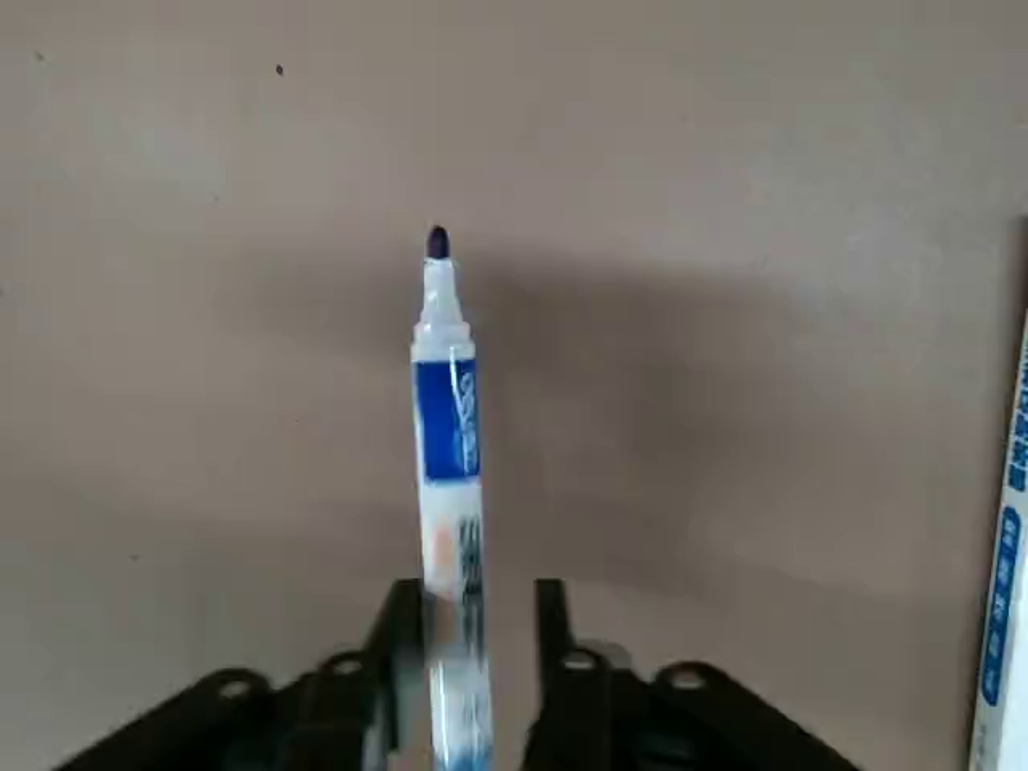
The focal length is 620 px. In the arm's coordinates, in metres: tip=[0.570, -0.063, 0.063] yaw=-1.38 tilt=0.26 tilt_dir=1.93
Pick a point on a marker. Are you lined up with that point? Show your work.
Marker: at (444, 346)
Spot straight below the gripper: (481, 606)
Offset right in the picture ≈ -0.005 m
Offset up in the picture ≈ 0.066 m
Picture right, in the arm's axes = (cos(yaw), sin(yaw)) = (cos(-1.38), sin(-1.38)) = (0.190, -0.982)
Picture up, in the arm's axes = (-sin(yaw), cos(yaw)) = (0.982, 0.190)
Move = offset right × picture right + offset up × picture up = -0.005 × (0.190, -0.982) + 0.066 × (0.982, 0.190) = (0.064, 0.017) m
Goal = tip + move = (0.570, -0.063) + (0.064, 0.017) = (0.634, -0.046) m
Distance to move = √(0.064² + 0.017²) = 0.066 m
Lined up (within 0.02 m)? 0.066 ≥ 0.02, so no
